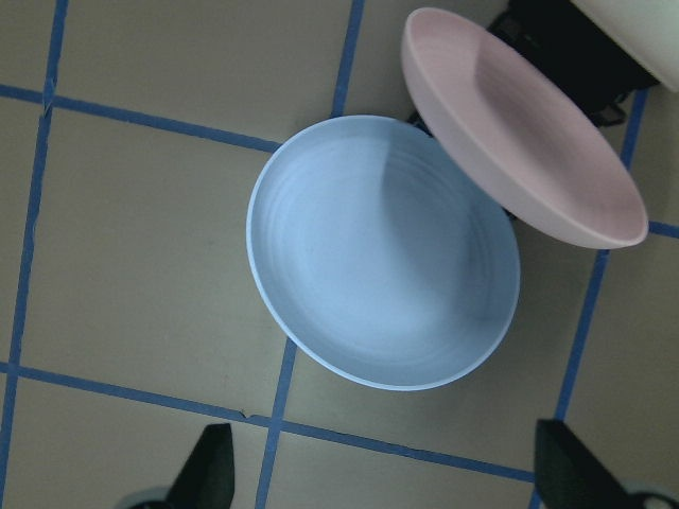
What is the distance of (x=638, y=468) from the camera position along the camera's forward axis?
0.44m

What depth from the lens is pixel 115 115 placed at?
1.340 feet

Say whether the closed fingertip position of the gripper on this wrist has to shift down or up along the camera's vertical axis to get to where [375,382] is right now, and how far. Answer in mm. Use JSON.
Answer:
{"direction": "down", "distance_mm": 23}

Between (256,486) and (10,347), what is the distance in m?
0.25

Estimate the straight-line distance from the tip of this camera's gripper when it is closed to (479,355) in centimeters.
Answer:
19.3

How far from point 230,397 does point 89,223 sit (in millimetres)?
193

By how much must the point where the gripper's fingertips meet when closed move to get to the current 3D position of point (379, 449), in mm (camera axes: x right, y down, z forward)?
(21, 115, 280)

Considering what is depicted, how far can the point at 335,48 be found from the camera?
40.1 centimetres

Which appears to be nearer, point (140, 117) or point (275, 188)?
point (275, 188)

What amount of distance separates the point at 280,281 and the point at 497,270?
0.16 metres

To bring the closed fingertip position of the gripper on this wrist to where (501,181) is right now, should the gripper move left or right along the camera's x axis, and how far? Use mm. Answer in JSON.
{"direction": "right", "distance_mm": 67}

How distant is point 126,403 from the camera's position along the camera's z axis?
17.21 inches

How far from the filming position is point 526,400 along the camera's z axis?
43.4 centimetres

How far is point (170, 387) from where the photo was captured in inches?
17.13

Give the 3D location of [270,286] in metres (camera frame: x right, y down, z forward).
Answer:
(-0.047, 0.020, 0.321)

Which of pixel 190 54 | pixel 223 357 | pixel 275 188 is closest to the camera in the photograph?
pixel 275 188

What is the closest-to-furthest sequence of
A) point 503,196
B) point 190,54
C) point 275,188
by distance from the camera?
1. point 503,196
2. point 275,188
3. point 190,54

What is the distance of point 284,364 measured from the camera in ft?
1.42

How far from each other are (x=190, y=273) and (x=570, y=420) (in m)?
0.36

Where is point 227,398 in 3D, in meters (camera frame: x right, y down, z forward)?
(-0.102, 0.126, 0.436)

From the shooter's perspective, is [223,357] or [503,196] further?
[223,357]

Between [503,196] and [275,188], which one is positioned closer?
[503,196]

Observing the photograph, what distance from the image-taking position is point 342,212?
37.7cm

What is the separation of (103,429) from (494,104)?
0.43m

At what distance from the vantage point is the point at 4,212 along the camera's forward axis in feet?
1.37

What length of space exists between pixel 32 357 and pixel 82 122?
211 millimetres

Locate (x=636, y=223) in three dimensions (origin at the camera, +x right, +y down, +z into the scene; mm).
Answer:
(187, -21, 313)
